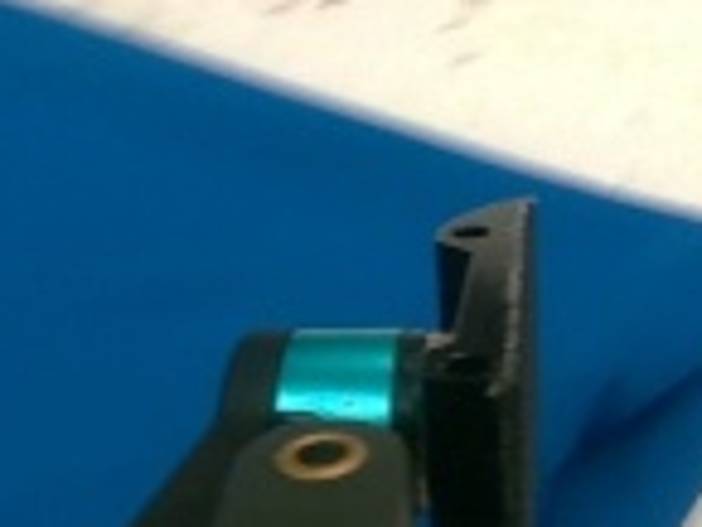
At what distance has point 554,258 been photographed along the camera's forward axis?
0.191 meters

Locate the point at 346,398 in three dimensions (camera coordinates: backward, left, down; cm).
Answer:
(-8.5, 0.0, 1.1)

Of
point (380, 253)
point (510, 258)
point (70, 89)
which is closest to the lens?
point (510, 258)

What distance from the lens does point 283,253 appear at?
212mm

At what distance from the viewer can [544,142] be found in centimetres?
21.3

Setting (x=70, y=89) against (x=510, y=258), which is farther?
(x=70, y=89)

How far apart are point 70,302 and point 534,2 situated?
120 millimetres

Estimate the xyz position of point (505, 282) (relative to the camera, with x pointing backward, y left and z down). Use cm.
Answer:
(-9.0, -1.4, 0.2)

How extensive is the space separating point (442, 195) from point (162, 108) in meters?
0.074

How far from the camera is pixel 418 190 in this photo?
21.2 cm

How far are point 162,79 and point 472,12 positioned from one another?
7.3 centimetres

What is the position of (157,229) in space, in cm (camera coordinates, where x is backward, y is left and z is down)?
(-22.5, 3.8, -0.7)

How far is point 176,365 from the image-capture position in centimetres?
20.0

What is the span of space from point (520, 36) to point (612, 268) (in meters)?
0.073

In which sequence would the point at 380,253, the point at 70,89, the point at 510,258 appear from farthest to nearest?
1. the point at 70,89
2. the point at 380,253
3. the point at 510,258

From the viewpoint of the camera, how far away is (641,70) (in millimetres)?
219

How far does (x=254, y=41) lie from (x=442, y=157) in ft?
0.217

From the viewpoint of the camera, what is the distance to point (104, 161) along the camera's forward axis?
0.796ft

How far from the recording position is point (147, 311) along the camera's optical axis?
21.1 cm

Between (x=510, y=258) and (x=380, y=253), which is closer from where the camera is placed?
(x=510, y=258)

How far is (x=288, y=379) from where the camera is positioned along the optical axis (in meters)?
0.087
